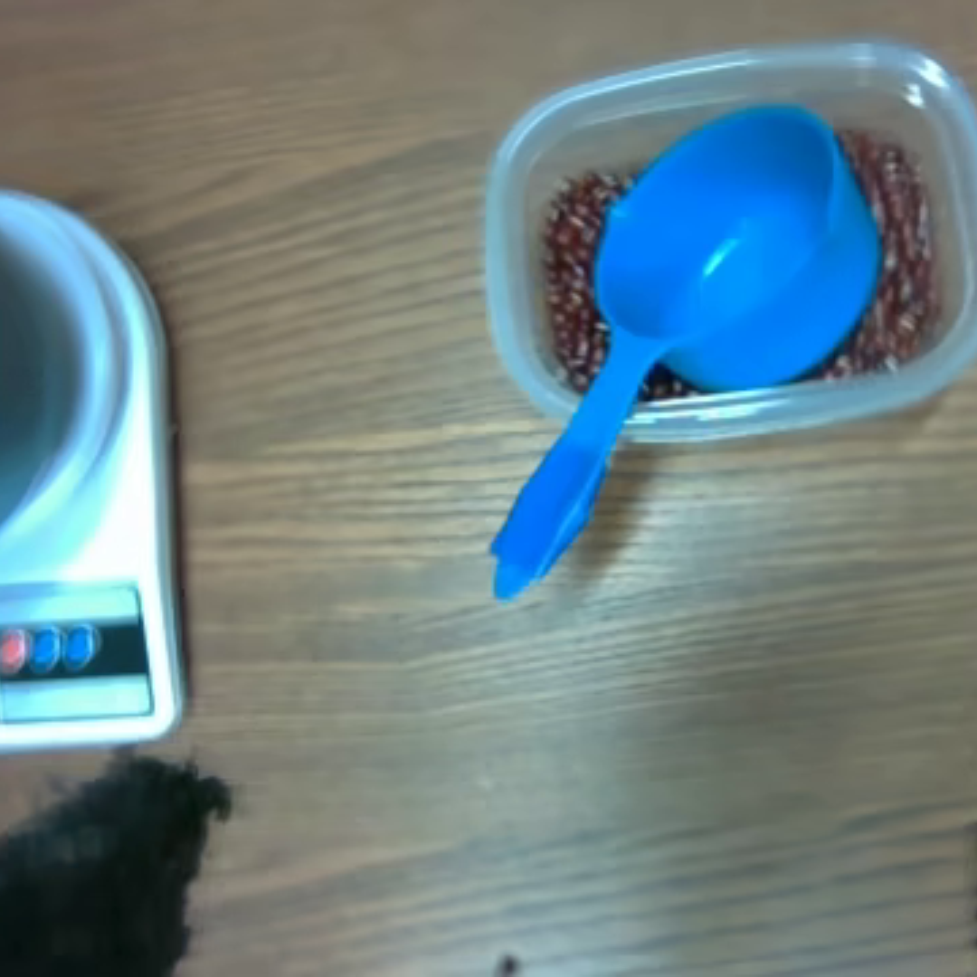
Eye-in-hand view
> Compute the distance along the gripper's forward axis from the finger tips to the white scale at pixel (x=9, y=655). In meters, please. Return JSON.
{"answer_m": 0.213}
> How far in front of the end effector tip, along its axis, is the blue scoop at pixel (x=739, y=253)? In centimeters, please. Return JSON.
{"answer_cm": 25.0}
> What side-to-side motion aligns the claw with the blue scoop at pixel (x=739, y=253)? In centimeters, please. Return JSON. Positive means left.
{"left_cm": -4.5}
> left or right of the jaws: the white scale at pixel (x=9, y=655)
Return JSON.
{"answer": "left"}
